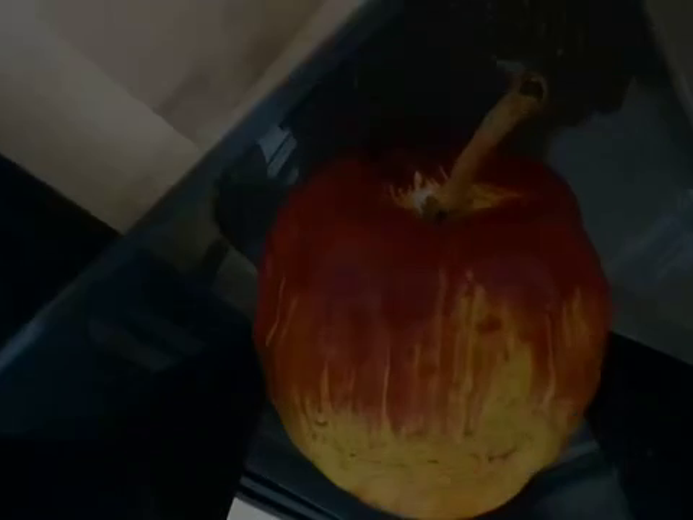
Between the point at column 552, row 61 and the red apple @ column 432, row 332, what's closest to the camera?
Should be the red apple @ column 432, row 332.
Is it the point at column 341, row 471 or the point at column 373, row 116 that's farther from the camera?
Looks like the point at column 373, row 116.
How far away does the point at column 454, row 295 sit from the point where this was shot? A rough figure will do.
Approximately 74 mm.
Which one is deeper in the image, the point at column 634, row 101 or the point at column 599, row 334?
That's the point at column 634, row 101.
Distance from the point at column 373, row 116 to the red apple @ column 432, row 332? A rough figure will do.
Roughly 64 mm.
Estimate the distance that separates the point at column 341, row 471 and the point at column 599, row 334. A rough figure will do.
I'd say 53 mm.
